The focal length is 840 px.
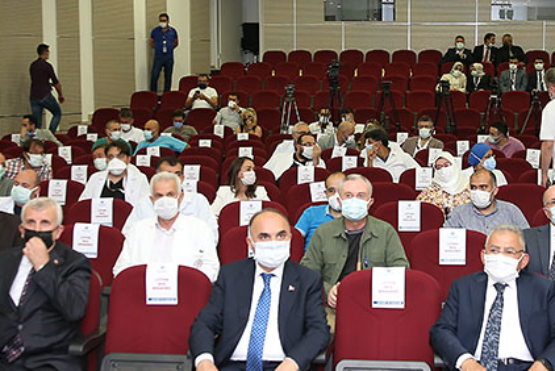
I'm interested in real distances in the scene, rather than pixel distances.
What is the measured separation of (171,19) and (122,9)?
5.35 ft

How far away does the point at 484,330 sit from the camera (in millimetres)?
3868

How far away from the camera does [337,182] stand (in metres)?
5.27

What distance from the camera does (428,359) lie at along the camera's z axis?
4.04 metres

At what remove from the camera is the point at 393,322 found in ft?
13.3

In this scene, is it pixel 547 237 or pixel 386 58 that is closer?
pixel 547 237

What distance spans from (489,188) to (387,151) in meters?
3.38

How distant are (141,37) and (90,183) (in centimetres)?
1160

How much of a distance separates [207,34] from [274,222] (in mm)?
17093

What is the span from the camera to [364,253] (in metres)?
4.84

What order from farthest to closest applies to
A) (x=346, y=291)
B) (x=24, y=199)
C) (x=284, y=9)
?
(x=284, y=9)
(x=24, y=199)
(x=346, y=291)

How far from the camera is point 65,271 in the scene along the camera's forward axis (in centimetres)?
431

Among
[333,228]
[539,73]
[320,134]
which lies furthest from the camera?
[539,73]

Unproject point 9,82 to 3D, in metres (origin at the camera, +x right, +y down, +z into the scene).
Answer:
(-4.75, -1.86, 15.66)

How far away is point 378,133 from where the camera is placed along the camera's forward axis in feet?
28.0

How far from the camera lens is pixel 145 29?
18.9 metres

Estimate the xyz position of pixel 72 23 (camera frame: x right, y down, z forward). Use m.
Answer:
(-3.97, -3.20, 16.98)

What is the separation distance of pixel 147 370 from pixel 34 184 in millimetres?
2804

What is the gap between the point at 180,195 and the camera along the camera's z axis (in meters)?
5.59

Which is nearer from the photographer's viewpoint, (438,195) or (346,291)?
(346,291)

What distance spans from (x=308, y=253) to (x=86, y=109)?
13154 mm

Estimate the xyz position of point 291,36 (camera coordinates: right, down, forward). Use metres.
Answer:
(0.36, -3.61, 20.27)
